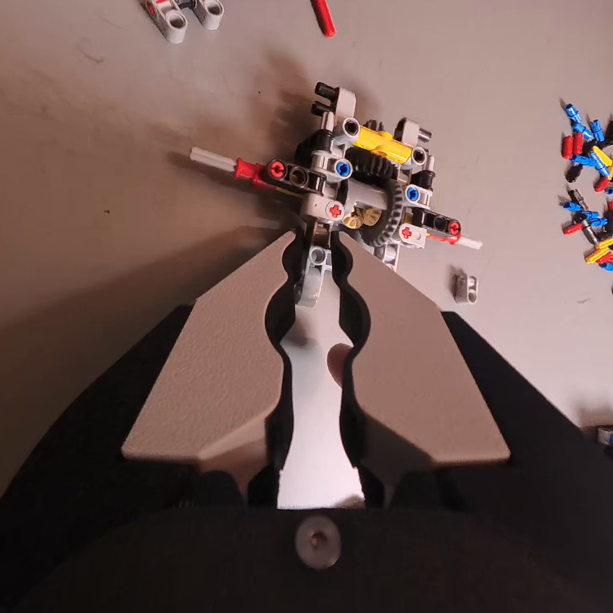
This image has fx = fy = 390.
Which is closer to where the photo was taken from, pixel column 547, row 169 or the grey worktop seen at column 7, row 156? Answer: grey worktop seen at column 7, row 156
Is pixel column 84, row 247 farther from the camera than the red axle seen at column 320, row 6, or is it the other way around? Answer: red axle seen at column 320, row 6
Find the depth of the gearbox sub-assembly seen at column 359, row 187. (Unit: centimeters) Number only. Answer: 14.6
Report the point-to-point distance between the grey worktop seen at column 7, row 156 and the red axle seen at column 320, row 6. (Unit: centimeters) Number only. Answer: 13.6
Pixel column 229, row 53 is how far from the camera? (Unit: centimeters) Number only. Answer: 14.5
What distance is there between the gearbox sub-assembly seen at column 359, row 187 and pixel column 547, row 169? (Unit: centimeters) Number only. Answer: 16.6
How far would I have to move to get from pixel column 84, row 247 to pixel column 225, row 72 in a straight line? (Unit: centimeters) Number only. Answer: 8.4
